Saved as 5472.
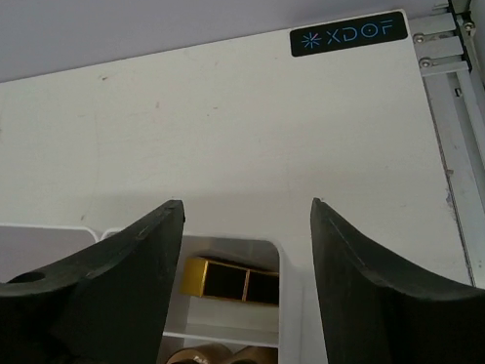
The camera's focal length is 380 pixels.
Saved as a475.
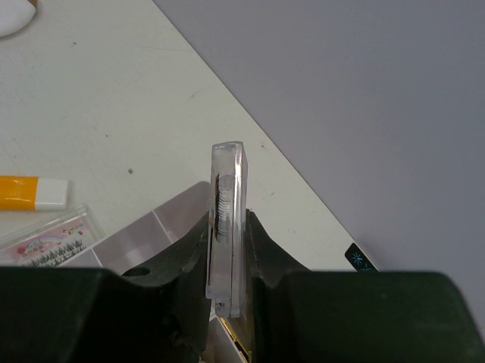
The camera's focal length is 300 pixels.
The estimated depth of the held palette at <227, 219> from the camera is 116 millimetres.
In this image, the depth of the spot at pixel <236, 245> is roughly 114 millimetres.
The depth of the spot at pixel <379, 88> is 332 millimetres.
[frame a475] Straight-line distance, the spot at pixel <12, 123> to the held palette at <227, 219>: 345 millimetres.
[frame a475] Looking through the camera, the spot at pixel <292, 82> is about 406 millimetres away.
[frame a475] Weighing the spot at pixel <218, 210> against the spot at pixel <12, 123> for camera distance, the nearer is the spot at pixel <218, 210>.
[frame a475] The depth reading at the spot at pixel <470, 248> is 354 millimetres.
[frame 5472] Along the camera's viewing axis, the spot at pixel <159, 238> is 121 millimetres out.
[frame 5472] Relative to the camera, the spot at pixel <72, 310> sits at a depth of 68 millimetres.
